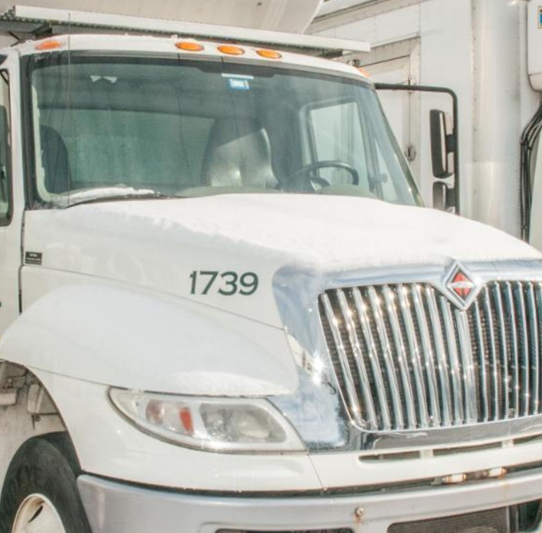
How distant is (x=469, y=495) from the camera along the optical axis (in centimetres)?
386

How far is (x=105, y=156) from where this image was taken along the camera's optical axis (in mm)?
4909

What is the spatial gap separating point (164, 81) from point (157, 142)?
33 cm

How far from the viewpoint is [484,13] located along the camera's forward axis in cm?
817

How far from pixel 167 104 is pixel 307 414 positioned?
6.37 ft

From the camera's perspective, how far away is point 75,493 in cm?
389

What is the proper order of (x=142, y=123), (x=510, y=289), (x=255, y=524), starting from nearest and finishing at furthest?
(x=255, y=524) → (x=510, y=289) → (x=142, y=123)

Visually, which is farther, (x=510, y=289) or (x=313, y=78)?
(x=313, y=78)

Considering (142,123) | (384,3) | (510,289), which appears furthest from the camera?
(384,3)

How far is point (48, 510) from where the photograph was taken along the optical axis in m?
4.12

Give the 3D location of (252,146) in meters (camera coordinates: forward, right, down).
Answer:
(5.12, -0.08, -0.55)

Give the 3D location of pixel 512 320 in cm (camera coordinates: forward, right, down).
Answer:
(417, 88, 20)

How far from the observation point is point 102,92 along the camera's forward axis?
16.4ft

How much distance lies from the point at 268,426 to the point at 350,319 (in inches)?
18.4

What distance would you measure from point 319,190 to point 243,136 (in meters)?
0.43

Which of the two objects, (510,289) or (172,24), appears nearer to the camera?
(510,289)

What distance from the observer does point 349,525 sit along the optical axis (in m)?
3.64

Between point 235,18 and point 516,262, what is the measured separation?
8.79 feet

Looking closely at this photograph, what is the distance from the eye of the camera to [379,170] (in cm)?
543

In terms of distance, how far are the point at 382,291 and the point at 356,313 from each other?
0.13 meters

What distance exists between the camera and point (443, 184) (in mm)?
6401

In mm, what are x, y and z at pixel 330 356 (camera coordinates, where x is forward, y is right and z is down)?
(3769, 195, 299)

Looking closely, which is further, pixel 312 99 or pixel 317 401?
pixel 312 99
